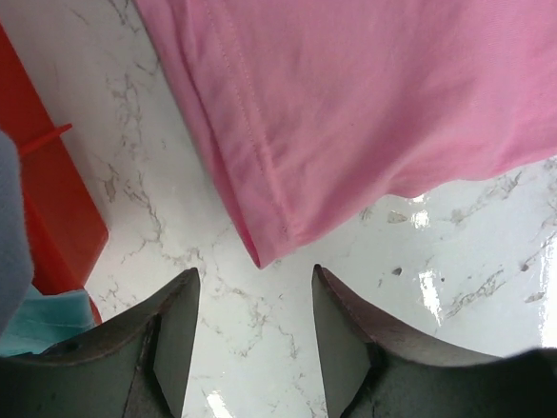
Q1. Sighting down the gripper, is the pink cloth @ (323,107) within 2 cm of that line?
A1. no

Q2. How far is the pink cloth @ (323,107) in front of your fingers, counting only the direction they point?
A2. 6.5 cm

